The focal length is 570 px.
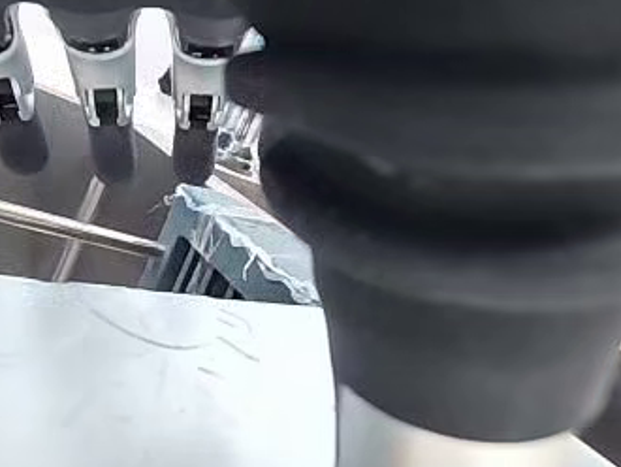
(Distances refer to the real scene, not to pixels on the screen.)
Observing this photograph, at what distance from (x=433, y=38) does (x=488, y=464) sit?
4.9 centimetres

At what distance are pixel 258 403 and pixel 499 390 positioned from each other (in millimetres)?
95

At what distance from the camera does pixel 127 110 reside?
0.165 m

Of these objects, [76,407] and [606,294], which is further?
[76,407]

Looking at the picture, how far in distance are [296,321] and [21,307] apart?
0.276 ft

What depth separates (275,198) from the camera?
2.77 inches

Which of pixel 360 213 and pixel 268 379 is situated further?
pixel 268 379

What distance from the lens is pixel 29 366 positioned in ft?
0.407

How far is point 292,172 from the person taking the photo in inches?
2.61

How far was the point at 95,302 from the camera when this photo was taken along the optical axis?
0.156 m

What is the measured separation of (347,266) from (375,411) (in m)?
0.020

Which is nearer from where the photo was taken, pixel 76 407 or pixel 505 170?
pixel 505 170

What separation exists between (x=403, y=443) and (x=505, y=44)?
47 millimetres

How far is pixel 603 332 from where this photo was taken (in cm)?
6.6

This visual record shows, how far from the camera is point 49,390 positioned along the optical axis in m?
0.120

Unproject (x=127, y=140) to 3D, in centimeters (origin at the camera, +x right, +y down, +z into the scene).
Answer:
(-5.9, -3.0, 17.7)

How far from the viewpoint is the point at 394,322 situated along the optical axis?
6.4 cm

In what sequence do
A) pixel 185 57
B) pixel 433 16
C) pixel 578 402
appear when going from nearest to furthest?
1. pixel 433 16
2. pixel 578 402
3. pixel 185 57

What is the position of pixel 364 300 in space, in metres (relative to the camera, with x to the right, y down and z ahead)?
(0.006, 0.007, 0.065)

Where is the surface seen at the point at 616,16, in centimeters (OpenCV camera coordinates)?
(2.3, -1.7, 4.7)

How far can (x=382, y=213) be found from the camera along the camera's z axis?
60 mm

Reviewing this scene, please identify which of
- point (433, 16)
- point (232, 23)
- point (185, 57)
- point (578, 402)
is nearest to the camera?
point (433, 16)
